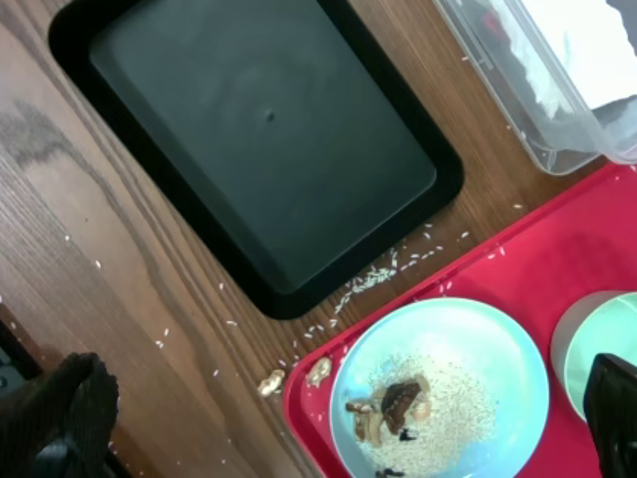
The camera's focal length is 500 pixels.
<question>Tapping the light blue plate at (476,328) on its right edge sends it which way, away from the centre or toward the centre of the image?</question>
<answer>toward the centre</answer>
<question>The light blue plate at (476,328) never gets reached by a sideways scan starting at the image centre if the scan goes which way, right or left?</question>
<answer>left</answer>
